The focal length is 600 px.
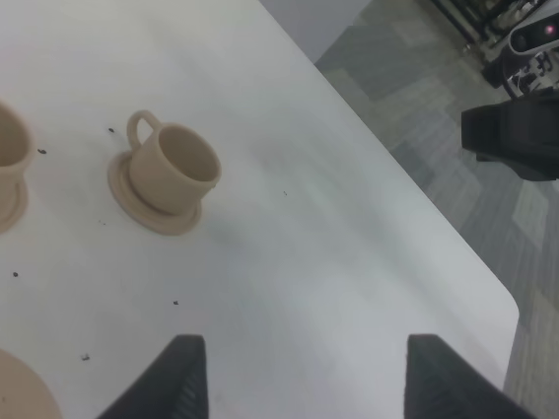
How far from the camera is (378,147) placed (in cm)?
70.9

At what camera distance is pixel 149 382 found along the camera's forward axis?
0.10 metres

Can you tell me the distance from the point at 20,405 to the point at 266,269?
21.2cm

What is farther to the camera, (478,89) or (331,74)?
(478,89)

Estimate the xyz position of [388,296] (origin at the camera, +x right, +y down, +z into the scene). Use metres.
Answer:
(0.099, 0.079, 0.541)

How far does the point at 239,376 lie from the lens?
372mm

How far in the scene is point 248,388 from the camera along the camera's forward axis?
372 millimetres

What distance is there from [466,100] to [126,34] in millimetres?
3104

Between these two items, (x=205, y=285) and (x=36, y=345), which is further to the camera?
(x=205, y=285)

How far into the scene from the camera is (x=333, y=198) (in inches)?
22.53

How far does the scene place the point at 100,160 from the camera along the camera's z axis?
394 mm

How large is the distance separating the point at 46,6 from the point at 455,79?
3.27m

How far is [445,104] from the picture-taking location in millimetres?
3021

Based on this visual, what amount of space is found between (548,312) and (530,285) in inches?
4.66

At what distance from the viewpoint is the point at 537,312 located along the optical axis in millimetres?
2260

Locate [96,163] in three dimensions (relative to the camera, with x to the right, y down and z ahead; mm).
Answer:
(-118, -30, 391)

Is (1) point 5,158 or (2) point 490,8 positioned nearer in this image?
(1) point 5,158

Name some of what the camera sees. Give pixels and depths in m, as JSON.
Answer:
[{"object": "white table", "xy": [300, 210], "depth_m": 0.521}]
